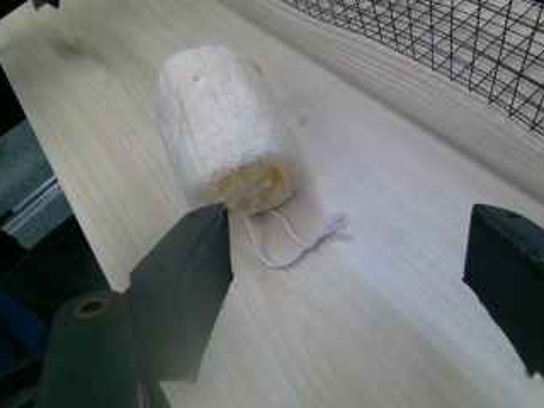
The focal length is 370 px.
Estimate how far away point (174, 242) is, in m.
0.080
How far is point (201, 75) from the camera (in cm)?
18.3
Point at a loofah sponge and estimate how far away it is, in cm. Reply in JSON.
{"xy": [226, 130], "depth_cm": 16.7}
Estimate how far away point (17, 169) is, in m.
1.131
